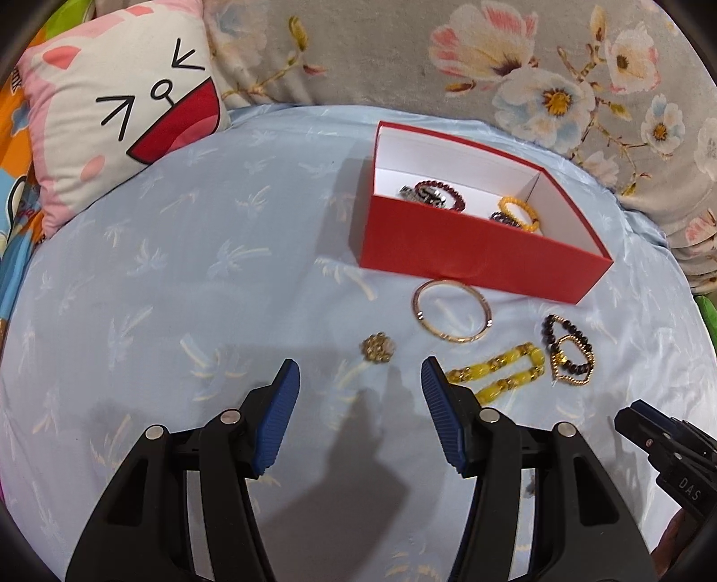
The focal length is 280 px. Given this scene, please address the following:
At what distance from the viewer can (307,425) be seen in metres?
0.133

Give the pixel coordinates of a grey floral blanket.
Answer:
[403,54]

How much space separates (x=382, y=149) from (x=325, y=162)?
7.3 centimetres

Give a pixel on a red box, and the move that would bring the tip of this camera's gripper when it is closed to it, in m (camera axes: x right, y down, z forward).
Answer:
[475,251], offset (0.084, -0.063, 0.054)

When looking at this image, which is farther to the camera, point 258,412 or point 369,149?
point 369,149

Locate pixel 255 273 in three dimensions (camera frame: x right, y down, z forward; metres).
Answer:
(-0.077, -0.013, 0.194)

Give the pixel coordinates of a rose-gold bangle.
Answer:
(451, 311)

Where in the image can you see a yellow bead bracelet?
[520, 213]

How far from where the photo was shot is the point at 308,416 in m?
0.136

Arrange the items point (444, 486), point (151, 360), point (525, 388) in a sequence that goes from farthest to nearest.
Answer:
point (525, 388) → point (151, 360) → point (444, 486)

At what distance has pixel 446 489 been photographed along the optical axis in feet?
0.379

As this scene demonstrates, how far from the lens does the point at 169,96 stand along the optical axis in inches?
9.87

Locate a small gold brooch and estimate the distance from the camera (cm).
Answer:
(377, 347), 16.4 cm

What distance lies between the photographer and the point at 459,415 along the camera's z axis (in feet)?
0.253

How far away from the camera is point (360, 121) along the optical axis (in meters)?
0.404

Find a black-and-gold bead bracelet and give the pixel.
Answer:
(568,356)

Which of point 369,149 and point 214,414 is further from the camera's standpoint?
point 369,149

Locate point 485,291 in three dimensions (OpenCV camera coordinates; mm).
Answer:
(104, 0, 211)

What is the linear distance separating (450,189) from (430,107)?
24.8 cm

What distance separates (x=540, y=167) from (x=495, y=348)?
27.2 cm

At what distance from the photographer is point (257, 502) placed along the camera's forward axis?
101mm

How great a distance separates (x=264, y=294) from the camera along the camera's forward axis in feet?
0.601

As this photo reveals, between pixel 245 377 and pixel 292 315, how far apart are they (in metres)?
0.051
